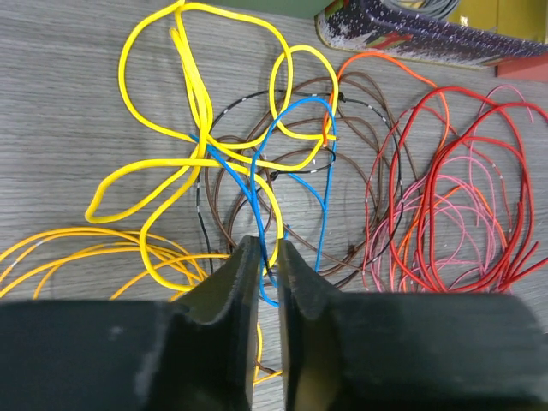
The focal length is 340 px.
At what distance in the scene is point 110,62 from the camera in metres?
0.167

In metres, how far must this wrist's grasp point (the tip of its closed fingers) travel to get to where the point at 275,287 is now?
0.072

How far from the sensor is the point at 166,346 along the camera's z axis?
3.5 centimetres

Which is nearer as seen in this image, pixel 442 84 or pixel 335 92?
pixel 335 92

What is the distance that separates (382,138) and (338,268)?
0.098 m

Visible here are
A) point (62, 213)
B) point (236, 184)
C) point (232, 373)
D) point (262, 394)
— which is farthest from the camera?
point (262, 394)

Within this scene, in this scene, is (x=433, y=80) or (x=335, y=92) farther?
(x=433, y=80)

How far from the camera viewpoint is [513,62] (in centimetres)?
26.7

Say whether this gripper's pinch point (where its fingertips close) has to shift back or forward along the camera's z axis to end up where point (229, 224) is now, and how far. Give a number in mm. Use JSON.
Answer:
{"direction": "forward", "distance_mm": 49}

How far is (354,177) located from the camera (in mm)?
233

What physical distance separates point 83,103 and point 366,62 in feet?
0.582

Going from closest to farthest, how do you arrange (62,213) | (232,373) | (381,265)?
(232,373), (62,213), (381,265)

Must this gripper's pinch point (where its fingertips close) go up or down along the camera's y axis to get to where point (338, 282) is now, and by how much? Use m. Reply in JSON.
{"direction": "down", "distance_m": 0.031}

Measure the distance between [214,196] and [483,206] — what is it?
23.9 cm

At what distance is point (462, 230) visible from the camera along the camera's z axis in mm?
283

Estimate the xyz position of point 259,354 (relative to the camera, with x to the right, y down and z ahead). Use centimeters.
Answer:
(-1.0, 9.4, 21.3)

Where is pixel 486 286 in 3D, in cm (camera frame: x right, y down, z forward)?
(18.6, 6.9, 29.2)

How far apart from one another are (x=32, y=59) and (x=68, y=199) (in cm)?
6.7

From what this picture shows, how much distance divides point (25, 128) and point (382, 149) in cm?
20.0

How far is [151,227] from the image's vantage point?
0.181 metres

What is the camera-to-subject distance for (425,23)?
0.182 meters

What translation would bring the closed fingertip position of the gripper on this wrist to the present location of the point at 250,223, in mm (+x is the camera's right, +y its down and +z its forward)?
(-11, -9, 55)

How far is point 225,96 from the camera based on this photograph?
19.2cm

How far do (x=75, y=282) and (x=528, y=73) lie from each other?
360 mm

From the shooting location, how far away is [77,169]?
0.542 ft

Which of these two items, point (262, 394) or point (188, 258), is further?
point (262, 394)

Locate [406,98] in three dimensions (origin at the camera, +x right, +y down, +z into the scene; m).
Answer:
(0.097, -0.080, 0.246)
